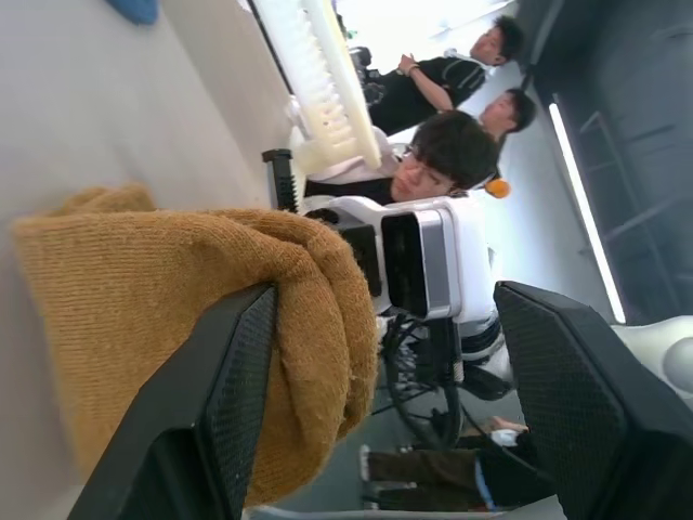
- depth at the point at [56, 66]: 18cm
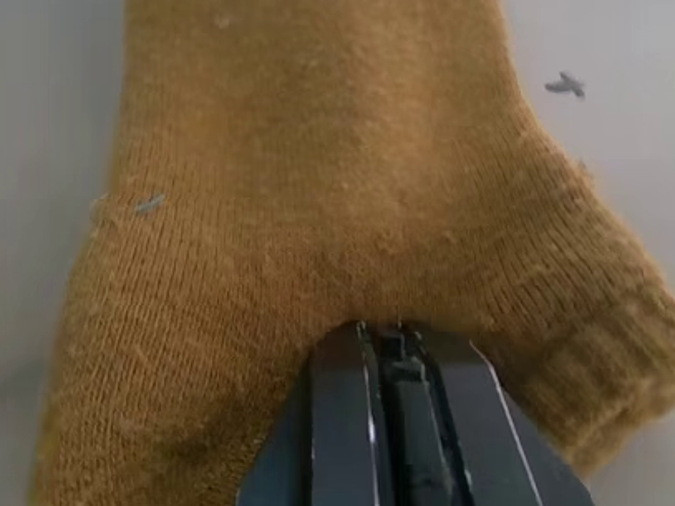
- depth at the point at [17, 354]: 10cm
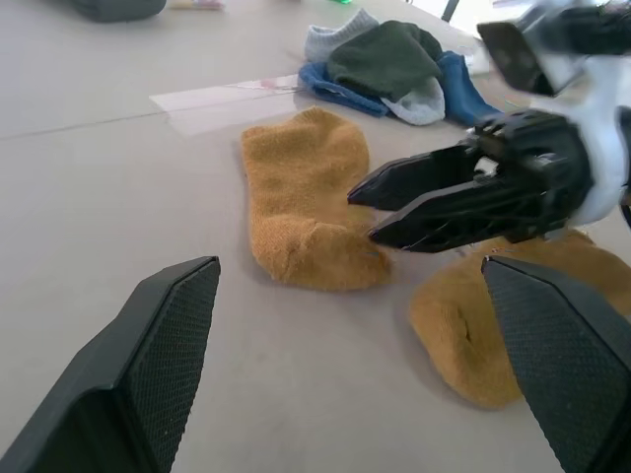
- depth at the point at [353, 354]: 17cm
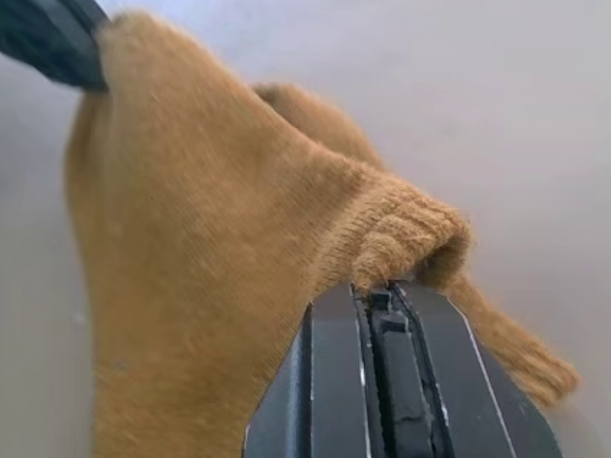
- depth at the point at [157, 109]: 15cm
